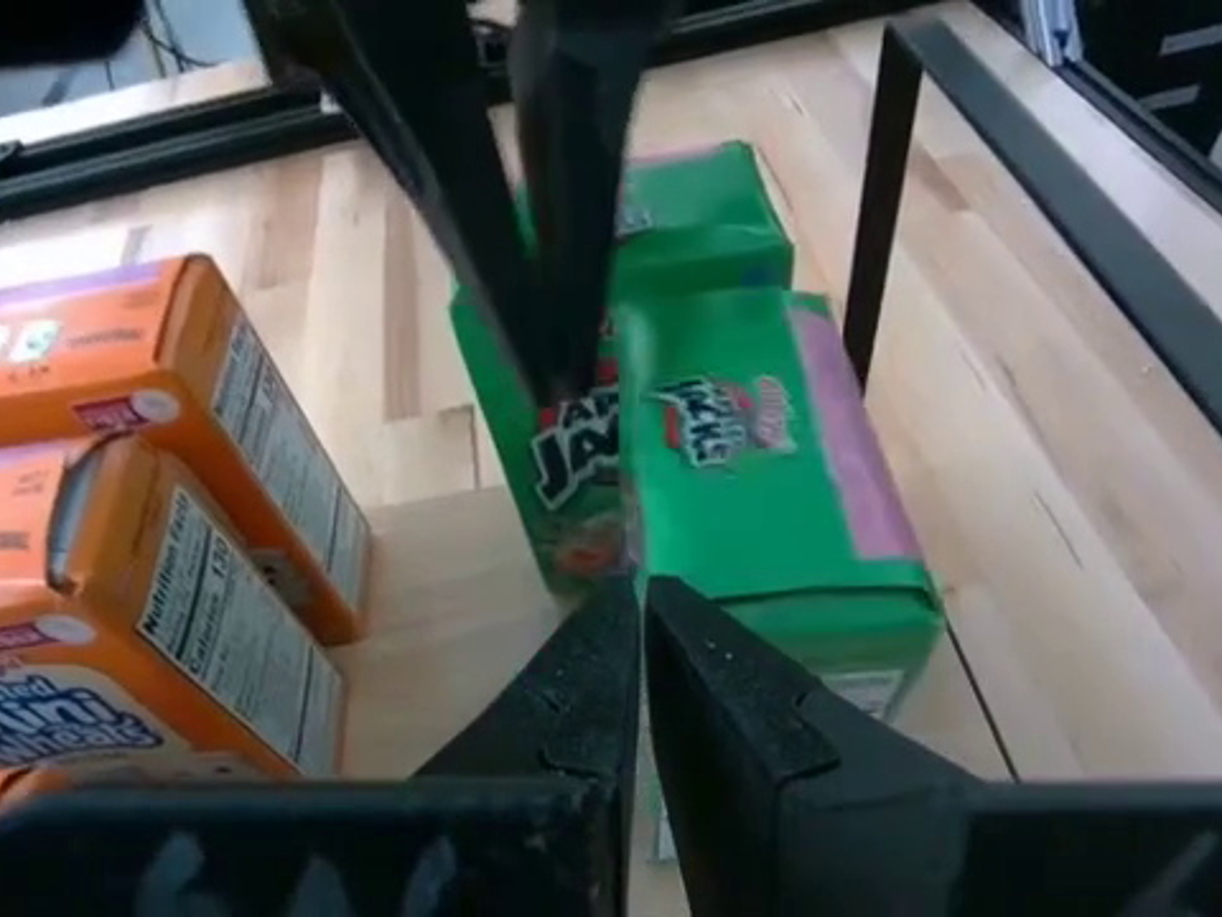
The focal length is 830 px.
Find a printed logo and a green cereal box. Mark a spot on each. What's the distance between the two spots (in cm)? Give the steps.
Printed logo: at (724, 419), depth ≈ 13.2 cm
Green cereal box: at (765, 492), depth ≈ 12.2 cm
Difference across the image ≈ 1.2 cm
Depth difference = 13.2 − 12.2 = 1.0 cm
Total distance = √(difference across the image² + depth difference²) = √(1.2² + 1.0²) = 1.6 cm
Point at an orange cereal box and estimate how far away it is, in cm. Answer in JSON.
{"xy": [108, 352], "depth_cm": 17.7}
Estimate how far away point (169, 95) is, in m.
0.65
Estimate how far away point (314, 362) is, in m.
0.42
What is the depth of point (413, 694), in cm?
24.9
